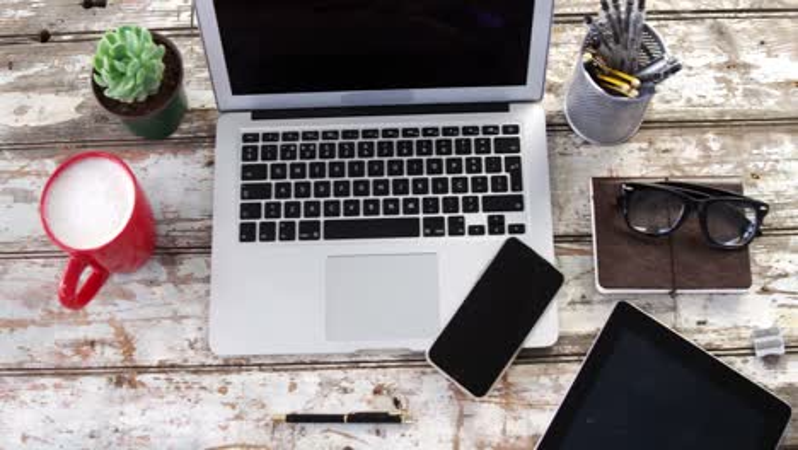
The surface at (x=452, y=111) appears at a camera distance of 1.3 m.
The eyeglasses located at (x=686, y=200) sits 1.3 m from the camera.
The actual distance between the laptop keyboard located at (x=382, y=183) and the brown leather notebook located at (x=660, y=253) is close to 0.3 m.
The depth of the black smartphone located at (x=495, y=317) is 1.3 m.
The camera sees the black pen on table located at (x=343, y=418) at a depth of 1.2 m.
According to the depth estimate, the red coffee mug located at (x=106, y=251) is 1.2 m from the camera.
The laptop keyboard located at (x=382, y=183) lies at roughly 1.3 m from the camera.
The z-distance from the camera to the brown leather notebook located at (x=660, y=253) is 1.3 m.
